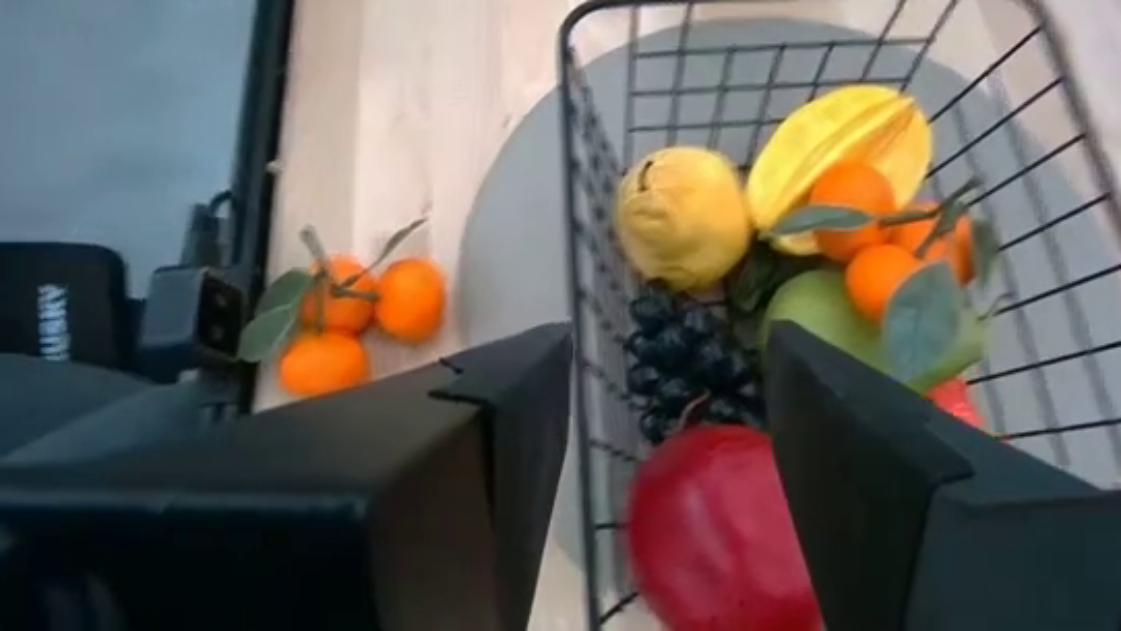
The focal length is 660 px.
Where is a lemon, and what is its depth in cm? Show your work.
Position in the image: (683, 214)
Endpoints: (684, 147), (684, 290)
Size in the image = 290 − 147 = 143 px
True size ≈ 7.3 cm
Depth = focal length × true size ÷ size in the image = 660 × 7.3 ÷ 143 = 33.7 cm
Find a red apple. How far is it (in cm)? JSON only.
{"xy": [724, 528], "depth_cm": 20.6}
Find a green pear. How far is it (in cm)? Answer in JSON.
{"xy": [836, 317], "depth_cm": 29.1}
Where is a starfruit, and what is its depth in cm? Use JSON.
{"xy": [836, 147], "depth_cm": 31.3}
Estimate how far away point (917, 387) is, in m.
0.297
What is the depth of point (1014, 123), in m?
0.412
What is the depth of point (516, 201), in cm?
39.7
